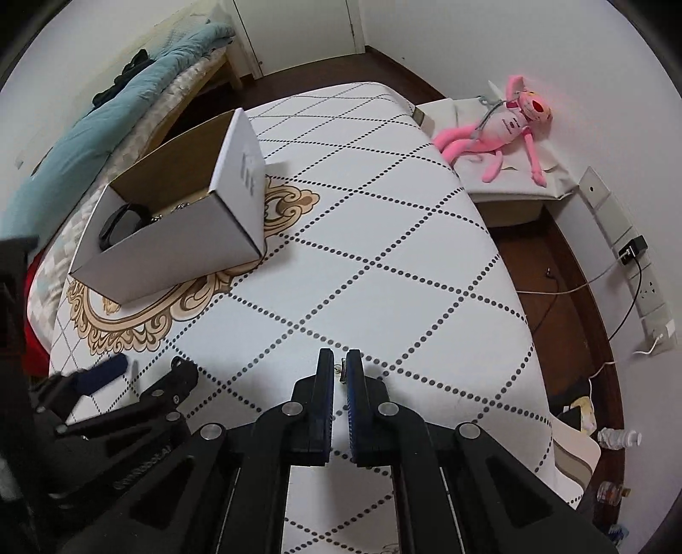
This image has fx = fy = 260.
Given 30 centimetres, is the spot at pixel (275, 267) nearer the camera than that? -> yes
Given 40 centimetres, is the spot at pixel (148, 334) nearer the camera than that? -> yes
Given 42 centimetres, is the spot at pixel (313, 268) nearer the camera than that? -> yes
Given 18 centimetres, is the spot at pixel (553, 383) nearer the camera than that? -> no
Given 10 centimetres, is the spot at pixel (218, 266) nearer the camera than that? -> no
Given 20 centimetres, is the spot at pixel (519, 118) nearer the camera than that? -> no
